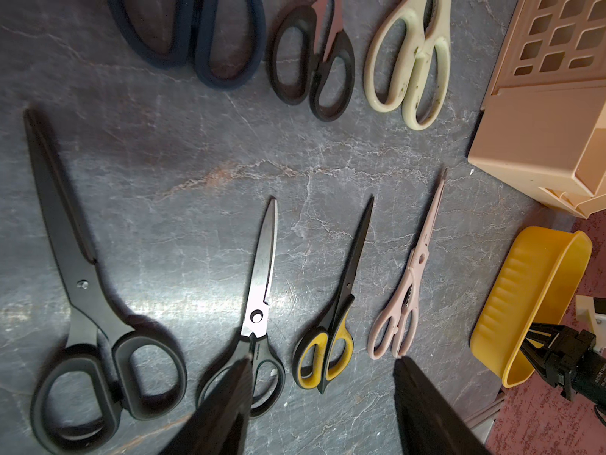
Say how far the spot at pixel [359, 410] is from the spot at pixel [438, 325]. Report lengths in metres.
Roughly 0.149 m

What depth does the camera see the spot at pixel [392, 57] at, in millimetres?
Roughly 187 mm

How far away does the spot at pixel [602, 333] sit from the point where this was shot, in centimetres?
Roughly 34.6 cm

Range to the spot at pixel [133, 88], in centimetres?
Roughly 12.9 cm

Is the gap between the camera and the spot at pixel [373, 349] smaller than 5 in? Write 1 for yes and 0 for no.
0

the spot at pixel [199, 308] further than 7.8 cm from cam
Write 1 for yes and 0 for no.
1

